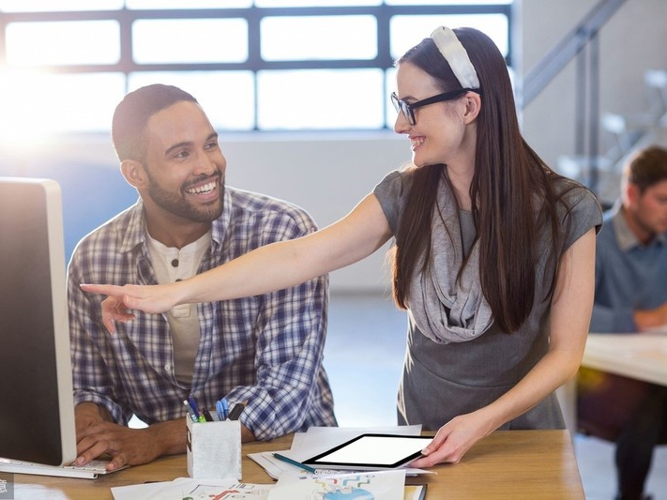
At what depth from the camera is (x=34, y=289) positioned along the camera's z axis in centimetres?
109

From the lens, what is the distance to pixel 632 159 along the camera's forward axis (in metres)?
3.37

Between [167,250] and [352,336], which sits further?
[352,336]

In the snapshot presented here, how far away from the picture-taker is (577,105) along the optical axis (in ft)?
23.0

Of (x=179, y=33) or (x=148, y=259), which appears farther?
(x=179, y=33)

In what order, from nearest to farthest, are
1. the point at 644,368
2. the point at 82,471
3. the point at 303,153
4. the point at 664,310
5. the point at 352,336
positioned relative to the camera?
1. the point at 82,471
2. the point at 644,368
3. the point at 664,310
4. the point at 352,336
5. the point at 303,153

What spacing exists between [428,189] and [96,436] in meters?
0.75

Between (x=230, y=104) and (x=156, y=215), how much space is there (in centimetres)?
608

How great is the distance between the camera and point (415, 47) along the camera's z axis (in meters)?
1.63

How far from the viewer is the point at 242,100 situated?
7.85 m

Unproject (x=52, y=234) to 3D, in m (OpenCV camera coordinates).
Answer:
(-0.34, -0.02, 1.06)

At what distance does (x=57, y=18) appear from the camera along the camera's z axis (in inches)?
306

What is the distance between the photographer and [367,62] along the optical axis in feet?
25.3

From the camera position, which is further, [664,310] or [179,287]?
[664,310]

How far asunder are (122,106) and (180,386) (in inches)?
23.8

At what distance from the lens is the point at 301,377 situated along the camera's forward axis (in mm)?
1692

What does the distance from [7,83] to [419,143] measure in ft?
23.2

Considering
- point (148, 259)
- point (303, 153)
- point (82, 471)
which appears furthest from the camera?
point (303, 153)

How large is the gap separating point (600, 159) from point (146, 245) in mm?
5817

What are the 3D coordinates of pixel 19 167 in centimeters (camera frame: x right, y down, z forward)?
(-111, -29, 313)

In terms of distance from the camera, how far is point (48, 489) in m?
1.34

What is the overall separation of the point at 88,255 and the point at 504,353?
884mm

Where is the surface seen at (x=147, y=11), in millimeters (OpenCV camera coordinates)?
(-1613, -2069, 7729)
